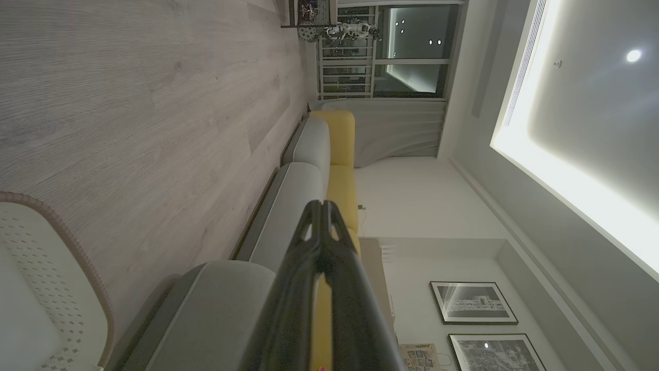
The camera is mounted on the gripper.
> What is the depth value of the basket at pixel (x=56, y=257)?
around 32.7 cm
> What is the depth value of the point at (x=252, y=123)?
around 143.3 cm
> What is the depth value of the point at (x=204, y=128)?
around 93.0 cm
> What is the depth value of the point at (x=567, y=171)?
around 242.9 cm
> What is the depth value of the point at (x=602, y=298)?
around 182.8 cm
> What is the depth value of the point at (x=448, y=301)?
around 225.8 cm
